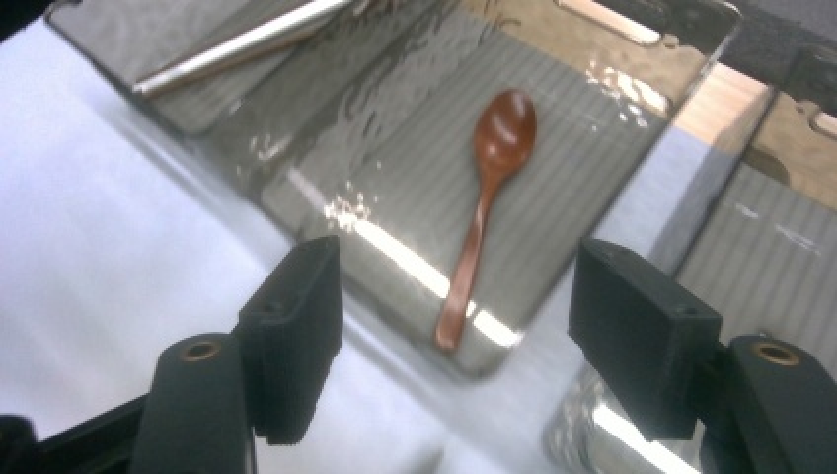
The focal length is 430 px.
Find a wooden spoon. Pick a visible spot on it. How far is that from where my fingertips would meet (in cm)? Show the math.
Where the fingertips would meet: pixel (451, 270), depth ~ 11.2 cm
Wooden spoon: pixel (506, 125), depth ~ 28.5 cm
Forward = object depth - fingertip depth = 28.5 - 11.2 = 17.3 cm
Right of the fingertips ~ 5.0 cm
Down from the fingertips ~ -8.3 cm
Distance = sqrt(forward**2 + right**2 + down**2) = sqrt(17.3**2 + 5.0**2 + (-8.3)**2) = 19.8 cm
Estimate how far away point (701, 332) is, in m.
0.067
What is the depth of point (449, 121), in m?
0.312
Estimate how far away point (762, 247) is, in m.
0.266
